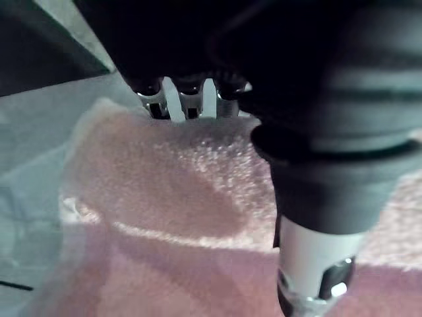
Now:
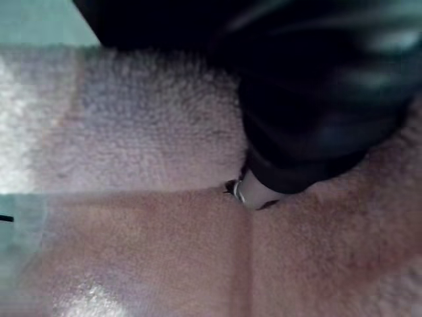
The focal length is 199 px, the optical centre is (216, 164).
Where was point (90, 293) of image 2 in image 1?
out of view
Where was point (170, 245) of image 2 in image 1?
out of view
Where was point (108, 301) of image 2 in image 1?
out of view
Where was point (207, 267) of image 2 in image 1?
out of view
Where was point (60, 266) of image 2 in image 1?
out of view
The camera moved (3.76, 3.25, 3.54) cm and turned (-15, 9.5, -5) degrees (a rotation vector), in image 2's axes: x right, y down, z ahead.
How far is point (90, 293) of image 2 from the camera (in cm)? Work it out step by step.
Match in image 1: out of view, so can't triangulate
Depth by eye ≈ 11.1 cm
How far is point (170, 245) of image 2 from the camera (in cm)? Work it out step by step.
Match in image 1: out of view, so can't triangulate
Depth by eye ≈ 11.0 cm
